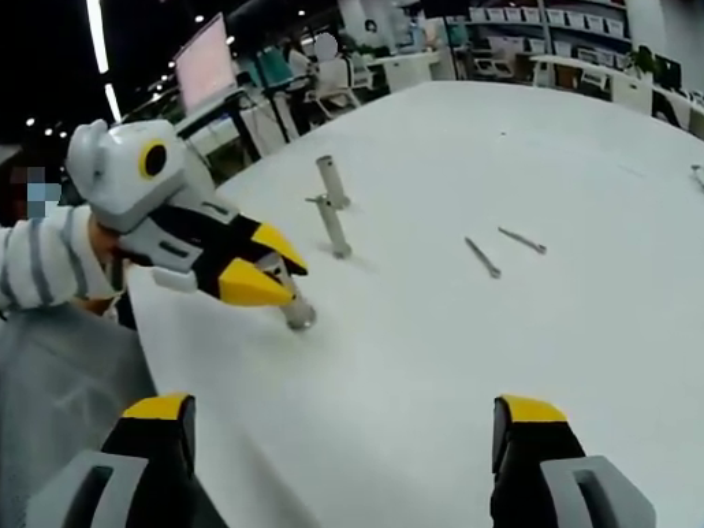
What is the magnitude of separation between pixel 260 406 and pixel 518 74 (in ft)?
16.139

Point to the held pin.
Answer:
[293,308]

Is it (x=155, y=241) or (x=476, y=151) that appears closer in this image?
(x=155, y=241)

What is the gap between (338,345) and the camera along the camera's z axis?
20.0 centimetres

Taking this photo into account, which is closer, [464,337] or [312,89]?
[464,337]

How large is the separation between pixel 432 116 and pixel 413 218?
39.9cm

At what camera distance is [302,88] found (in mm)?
2401

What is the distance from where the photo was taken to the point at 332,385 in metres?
0.177

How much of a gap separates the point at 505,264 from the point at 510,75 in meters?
4.668

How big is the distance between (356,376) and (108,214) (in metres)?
0.199

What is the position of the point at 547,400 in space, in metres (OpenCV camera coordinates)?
(0.116, 0.078, 0.127)

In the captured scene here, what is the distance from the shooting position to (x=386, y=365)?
0.584ft

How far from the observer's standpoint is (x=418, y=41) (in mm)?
3441

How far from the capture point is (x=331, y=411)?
0.163 m

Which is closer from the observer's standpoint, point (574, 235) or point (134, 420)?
point (134, 420)

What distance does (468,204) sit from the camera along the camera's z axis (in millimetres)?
287

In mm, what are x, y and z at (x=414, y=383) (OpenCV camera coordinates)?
(39, 72, 164)

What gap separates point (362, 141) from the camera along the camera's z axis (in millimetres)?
521
